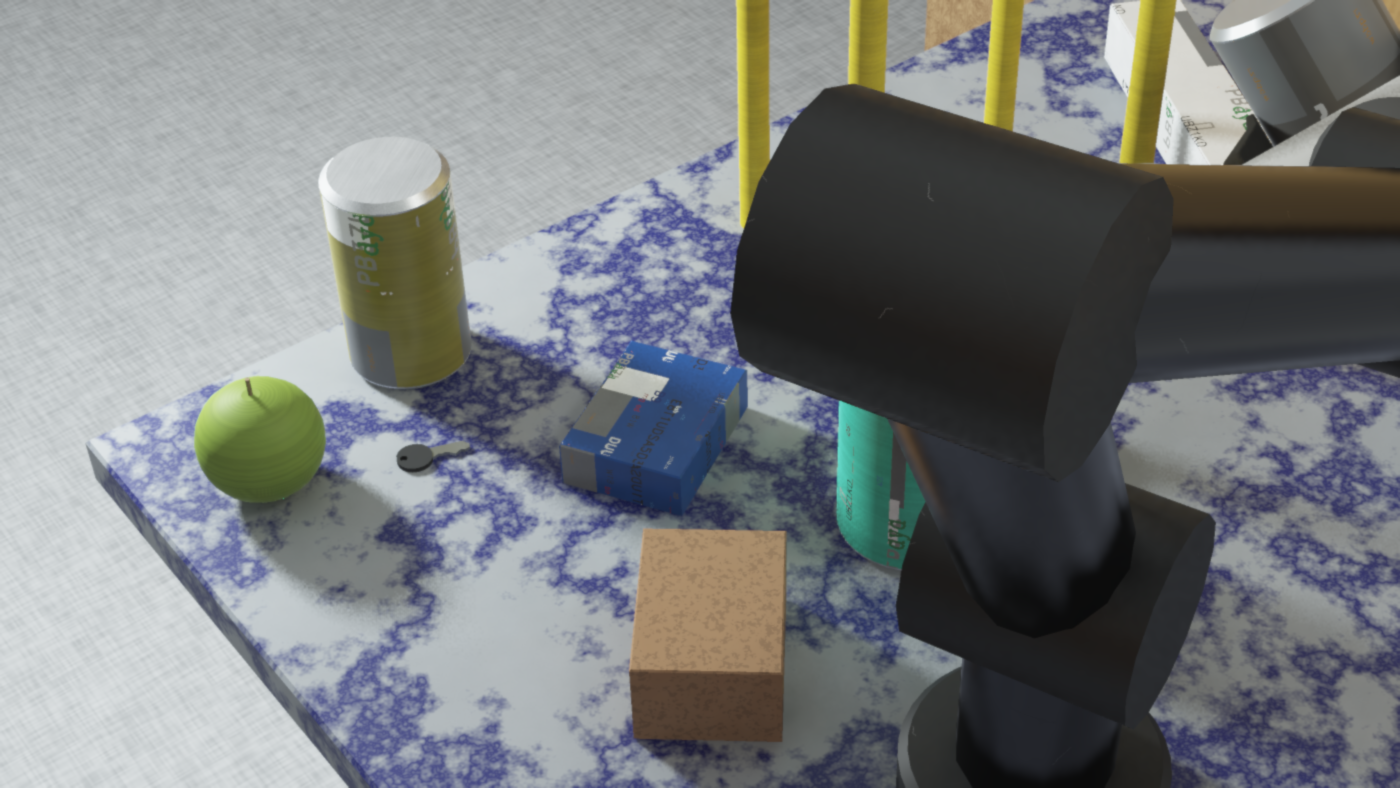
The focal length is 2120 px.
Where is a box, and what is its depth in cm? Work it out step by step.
Pixel: (709, 636)
Edge pixels: (705, 739), (710, 530)
Apparent size = √((710 − 705)² + (739 − 530)²) = 209 px
Physical size ≈ 9.7 cm
Depth = focal length × physical size ÷ apparent size = 2120 × 9.7 ÷ 209 = 98.4 cm
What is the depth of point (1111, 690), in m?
0.774
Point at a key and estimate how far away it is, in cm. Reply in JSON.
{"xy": [426, 455], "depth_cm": 108.2}
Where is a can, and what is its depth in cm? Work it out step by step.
Pixel: (397, 261)
Edge pixels: (379, 138), (414, 388)
Apparent size = √((414 − 379)² + (388 − 138)²) = 252 px
Physical size ≈ 13.3 cm
Depth = focal length × physical size ÷ apparent size = 2120 × 13.3 ÷ 252 = 111.9 cm
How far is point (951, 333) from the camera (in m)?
0.551
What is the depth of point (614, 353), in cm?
114.3
